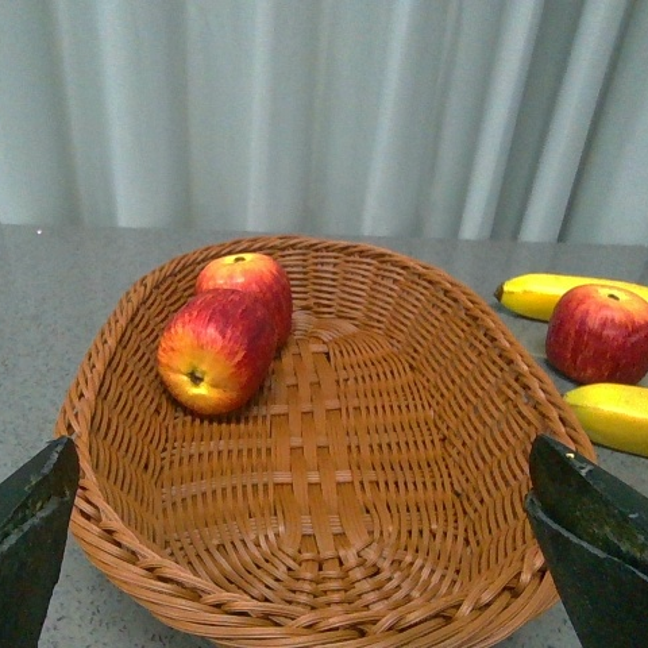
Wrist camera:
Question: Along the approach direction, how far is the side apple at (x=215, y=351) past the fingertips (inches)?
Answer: 6.8 inches

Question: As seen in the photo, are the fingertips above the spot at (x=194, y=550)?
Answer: yes

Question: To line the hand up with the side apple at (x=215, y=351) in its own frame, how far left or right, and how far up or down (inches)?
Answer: 1.0 inches to the left / 3.4 inches down

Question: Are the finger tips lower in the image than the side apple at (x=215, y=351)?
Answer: yes

